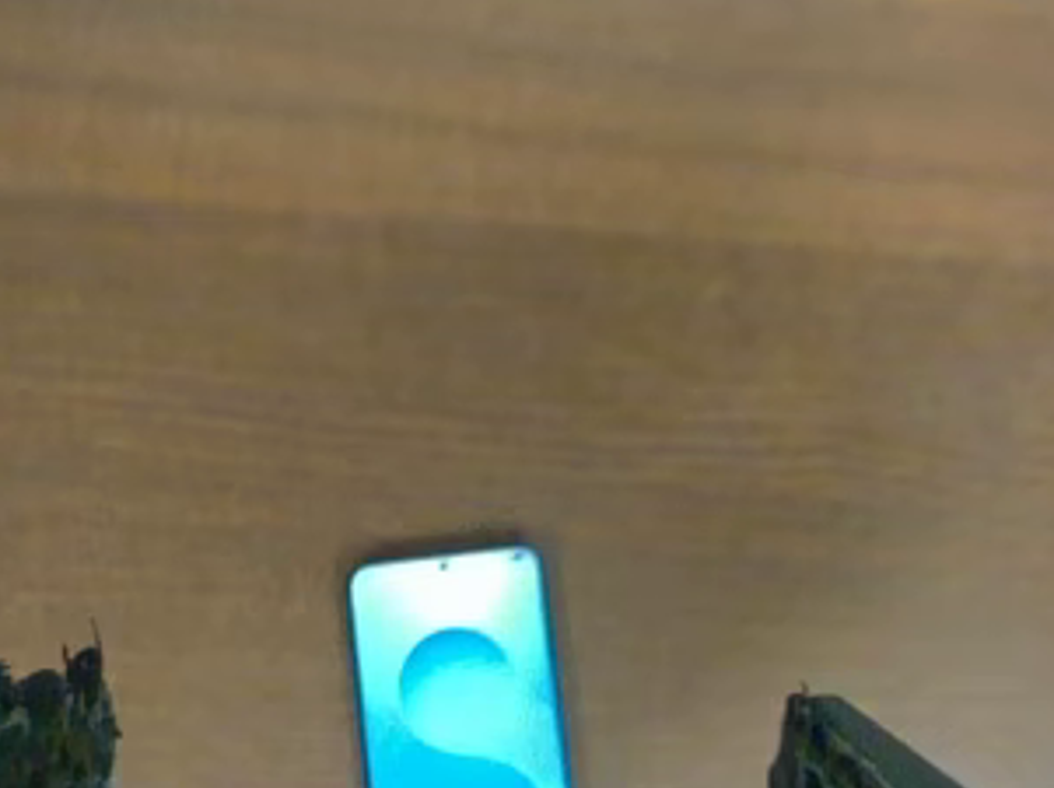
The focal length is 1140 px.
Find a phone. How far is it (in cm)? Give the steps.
Pixel: (463, 726)
Opposite edges: (369, 778), (564, 758)
Size in pixels = sqrt((564 - 369)^2 + (778 - 758)^2) = 196 px
Actual size: about 7.3 cm
Depth = focal length * actual size / size in pixels = 1140 * 7.3 / 196 = 42.5 cm
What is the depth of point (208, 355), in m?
0.44
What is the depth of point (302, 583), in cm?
43.2
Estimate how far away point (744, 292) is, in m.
0.47
